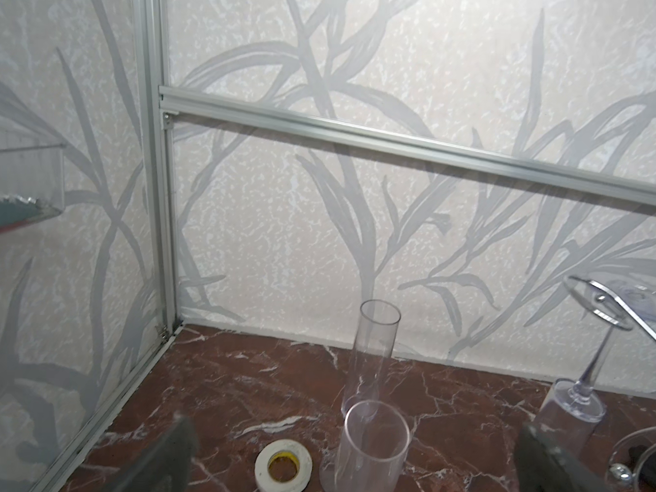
Prompt: how far r the fingers from the tape roll at pixel (283,469)
Give it in inches. Return JSON.
Response: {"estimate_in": 16.4}

Prompt: how far should the hand go to the side and up or down to be in front of the standing flute at pixel (365,471)
Give it in inches. Return JSON. Positive means left and up.
Response: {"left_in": -0.5, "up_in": -6.5}

Prompt: What is the distance between the camera and the standing flute at pixel (365,471) in inches? Return JSON.
Response: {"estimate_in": 10.0}

